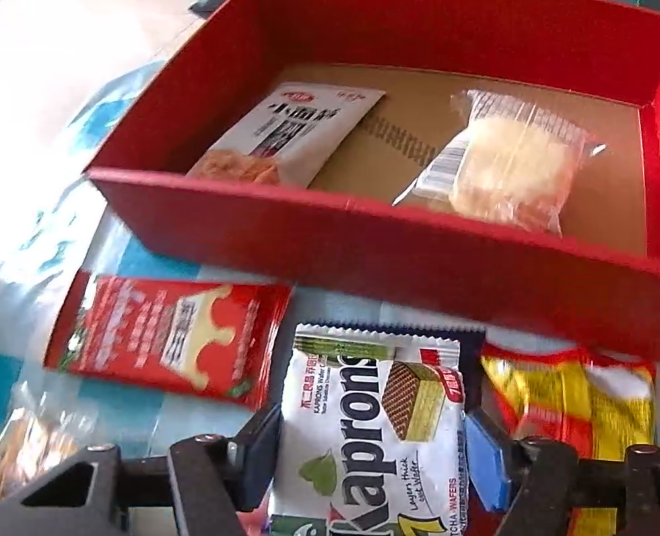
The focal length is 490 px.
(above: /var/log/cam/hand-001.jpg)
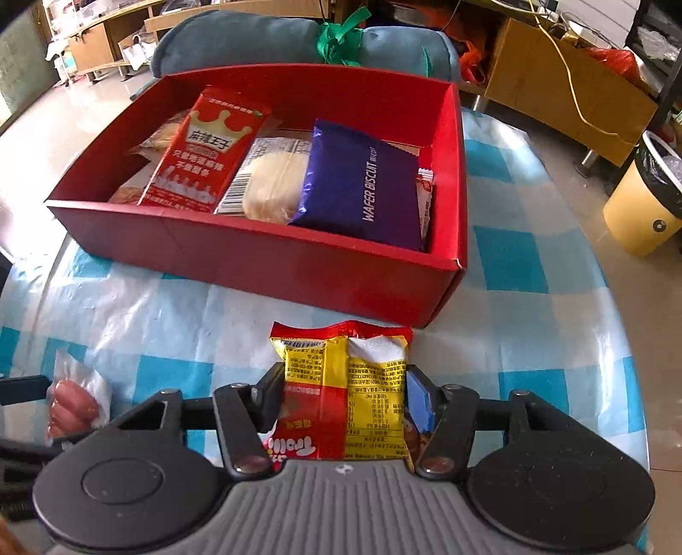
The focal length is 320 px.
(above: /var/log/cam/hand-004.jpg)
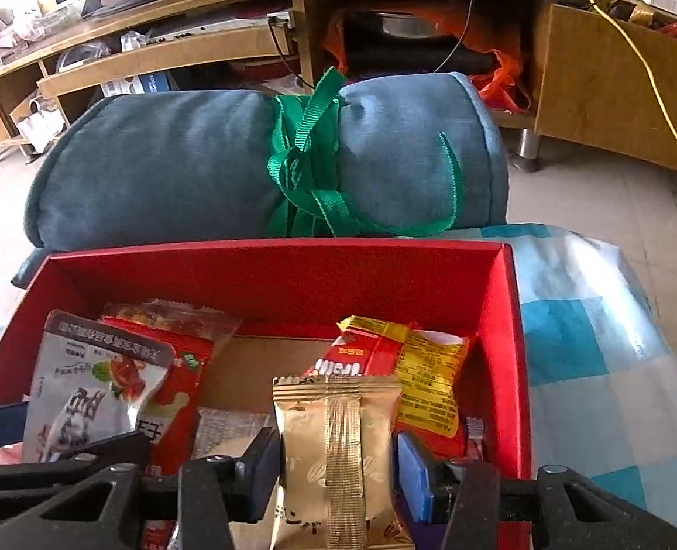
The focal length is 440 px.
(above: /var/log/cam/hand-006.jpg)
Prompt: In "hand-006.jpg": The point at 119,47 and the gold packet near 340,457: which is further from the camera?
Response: point at 119,47

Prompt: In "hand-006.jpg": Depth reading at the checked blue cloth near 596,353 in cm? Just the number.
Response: 21.6

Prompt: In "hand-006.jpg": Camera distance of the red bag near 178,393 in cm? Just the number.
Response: 18.5

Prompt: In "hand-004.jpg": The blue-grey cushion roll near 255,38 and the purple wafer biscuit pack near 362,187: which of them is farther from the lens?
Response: blue-grey cushion roll

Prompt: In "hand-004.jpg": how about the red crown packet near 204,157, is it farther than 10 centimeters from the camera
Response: Yes.

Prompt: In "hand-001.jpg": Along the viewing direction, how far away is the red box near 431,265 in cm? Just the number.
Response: 18.0

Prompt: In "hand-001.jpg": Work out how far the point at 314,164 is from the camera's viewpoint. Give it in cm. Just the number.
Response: 25.4

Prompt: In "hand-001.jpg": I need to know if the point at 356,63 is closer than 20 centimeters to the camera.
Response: No.

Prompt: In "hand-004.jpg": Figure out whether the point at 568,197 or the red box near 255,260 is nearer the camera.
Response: red box near 255,260

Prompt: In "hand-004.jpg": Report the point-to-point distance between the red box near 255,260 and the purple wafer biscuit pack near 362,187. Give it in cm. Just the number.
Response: 7.3

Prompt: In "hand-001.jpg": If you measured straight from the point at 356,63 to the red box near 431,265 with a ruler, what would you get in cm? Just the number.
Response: 19.4

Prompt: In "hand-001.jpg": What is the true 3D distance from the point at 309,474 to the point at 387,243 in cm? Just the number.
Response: 8.8

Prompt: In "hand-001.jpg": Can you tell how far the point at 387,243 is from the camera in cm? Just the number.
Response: 17.7

